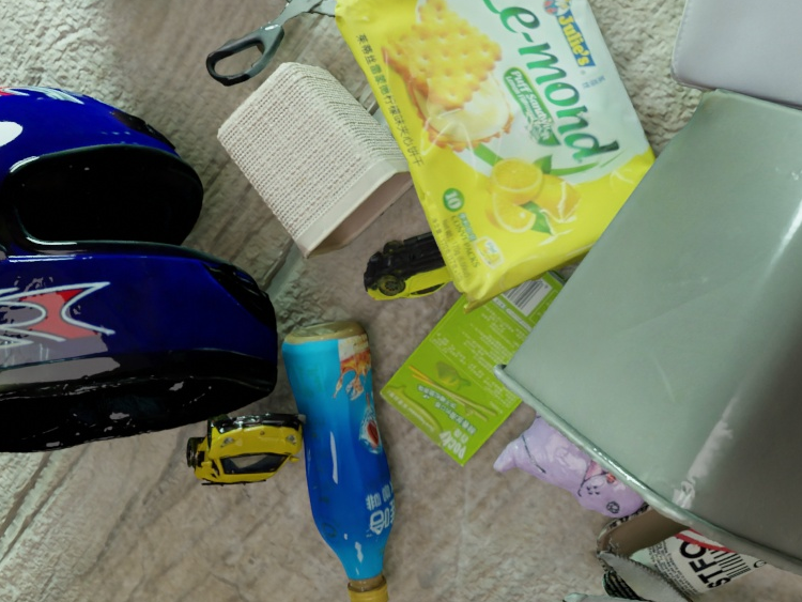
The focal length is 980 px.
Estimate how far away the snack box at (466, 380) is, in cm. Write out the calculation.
Endpoints: (556, 273), (421, 431)
Real size ~ 15.3 cm
Apparent size = sqrt((556 - 421)**2 + (431 - 273)**2) = 208 px
Distance from the camera = focal length * real size / apparent size = 980 * 15.3 / 208 = 72.1 cm
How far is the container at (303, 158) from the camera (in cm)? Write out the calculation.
Endpoints: (255, 90), (374, 220)
Real size ~ 12.5 cm
Apparent size = sqrt((374 - 255)**2 + (220 - 90)**2) = 176 px
Distance from the camera = focal length * real size / apparent size = 980 * 12.5 / 176 = 69.6 cm
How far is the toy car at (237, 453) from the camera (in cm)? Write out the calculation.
Endpoints: (185, 454), (303, 444)
Real size ~ 8.7 cm
Apparent size = sqrt((303 - 185)**2 + (454 - 444)**2) = 118 px
Distance from the camera = focal length * real size / apparent size = 980 * 8.7 / 118 = 72.3 cm
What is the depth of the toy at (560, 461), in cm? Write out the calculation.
Endpoints: (521, 433), (626, 516)
Real size ~ 9.7 cm
Apparent size = sqrt((626 - 521)**2 + (516 - 433)**2) = 134 px
Distance from the camera = focal length * real size / apparent size = 980 * 9.7 / 134 = 70.9 cm
